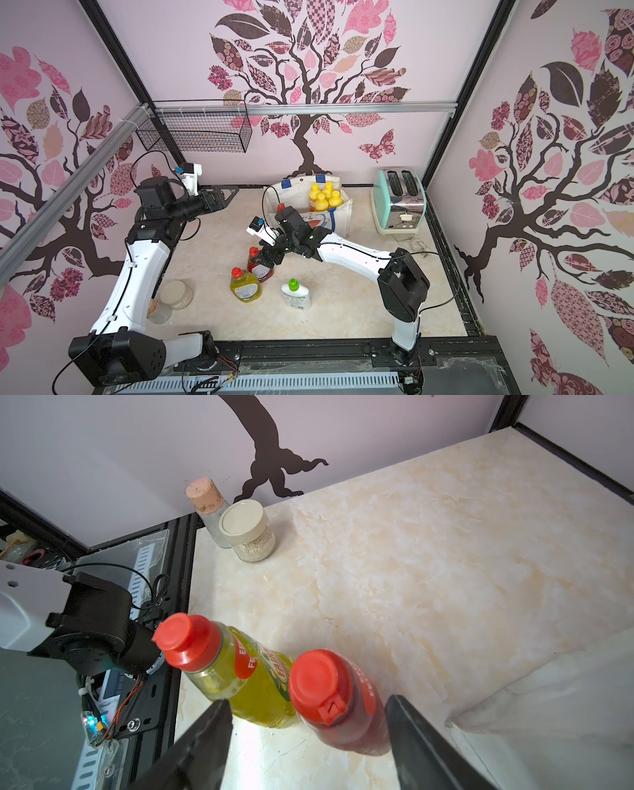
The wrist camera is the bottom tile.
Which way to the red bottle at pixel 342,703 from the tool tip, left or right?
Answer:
For the red bottle at pixel 342,703, it's right.
